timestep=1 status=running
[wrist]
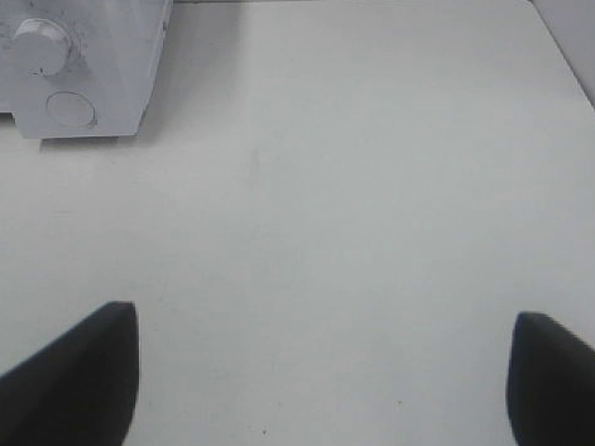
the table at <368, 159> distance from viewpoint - 52cm
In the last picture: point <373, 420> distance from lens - 37cm
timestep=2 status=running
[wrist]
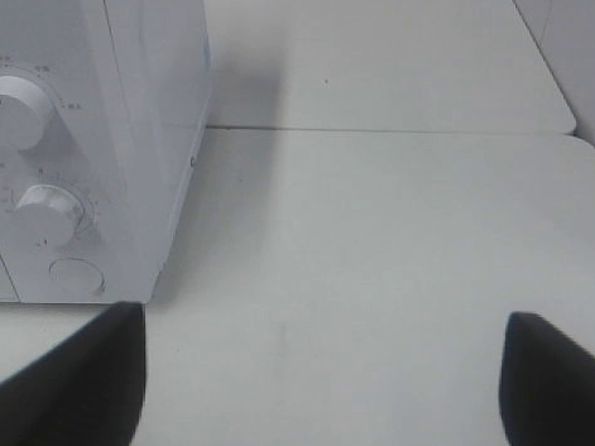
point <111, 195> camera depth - 40cm
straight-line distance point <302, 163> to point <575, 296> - 27cm
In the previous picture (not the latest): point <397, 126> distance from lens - 54cm
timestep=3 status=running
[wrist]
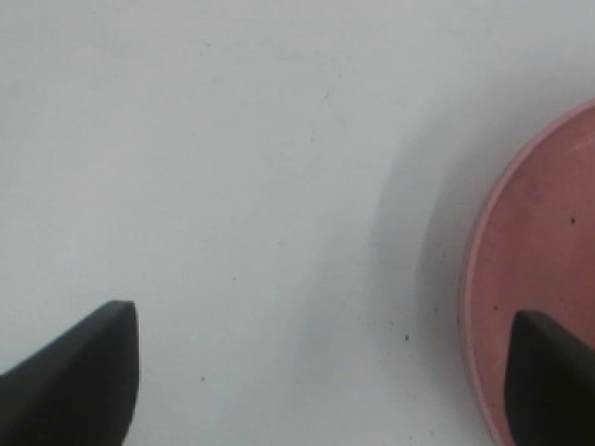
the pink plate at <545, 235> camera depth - 28cm
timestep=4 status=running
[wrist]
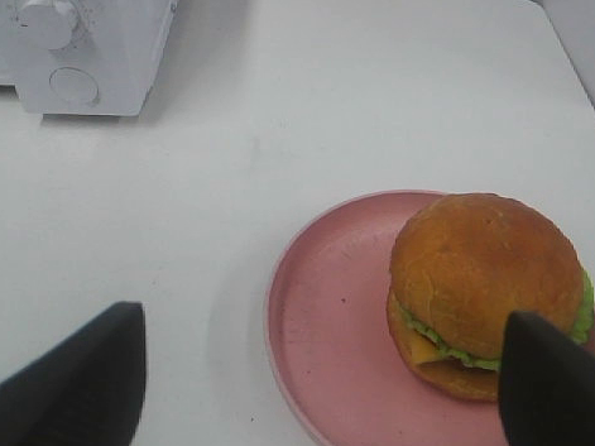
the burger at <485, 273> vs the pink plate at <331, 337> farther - the pink plate
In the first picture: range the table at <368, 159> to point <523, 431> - 41cm
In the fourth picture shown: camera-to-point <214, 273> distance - 44cm
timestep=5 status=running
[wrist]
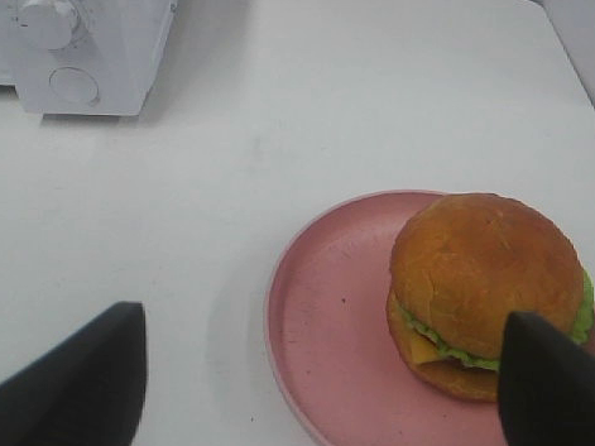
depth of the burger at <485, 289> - 30cm
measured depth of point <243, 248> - 45cm
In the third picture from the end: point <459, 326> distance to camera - 27cm
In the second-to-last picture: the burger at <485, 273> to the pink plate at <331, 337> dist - 13cm
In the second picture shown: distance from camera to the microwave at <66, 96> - 35cm
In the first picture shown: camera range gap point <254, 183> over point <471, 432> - 14cm
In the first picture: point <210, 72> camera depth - 61cm
